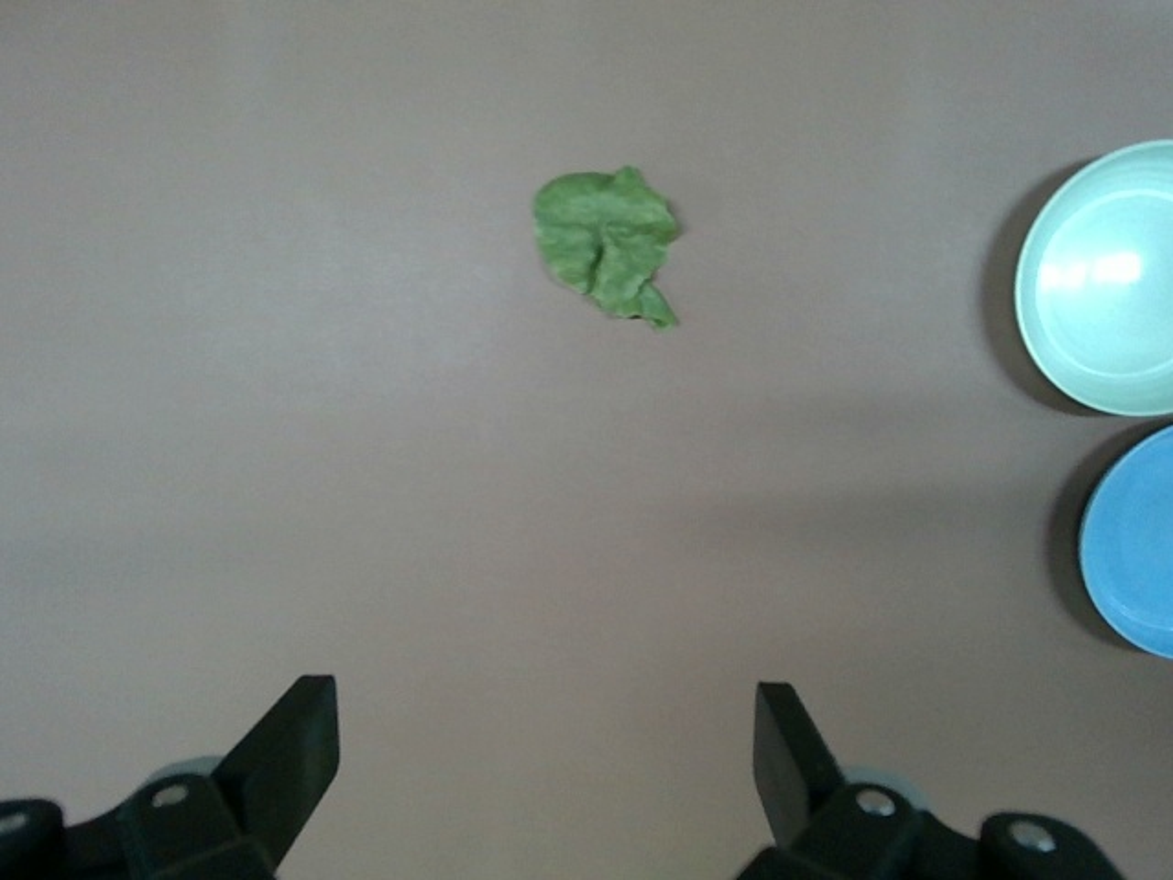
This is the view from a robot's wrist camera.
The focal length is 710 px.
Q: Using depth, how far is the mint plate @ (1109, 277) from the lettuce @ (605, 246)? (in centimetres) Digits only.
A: 38.6
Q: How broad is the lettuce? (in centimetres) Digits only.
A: 10.2
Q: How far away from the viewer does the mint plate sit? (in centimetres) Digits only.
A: 53.8
